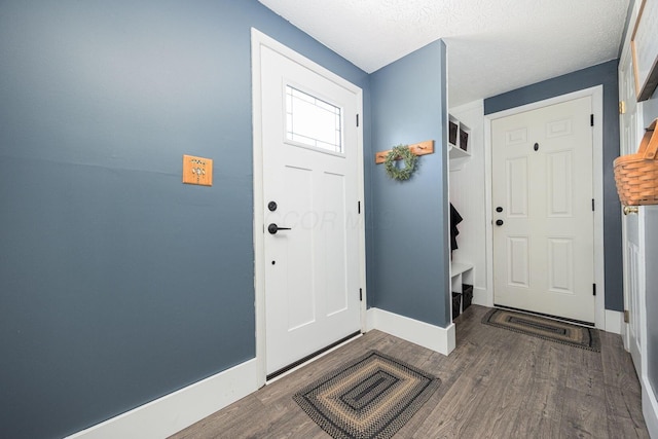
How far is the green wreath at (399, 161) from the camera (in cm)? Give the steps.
Edges: (401, 145), (401, 181)
Physical size ≈ 31.4 cm
Apparent size = 181 − 145 = 36 px
Focal length ≈ 250 px
Depth = focal length × physical size / apparent size = 250 × 31.4 / 36 = 218.1 cm
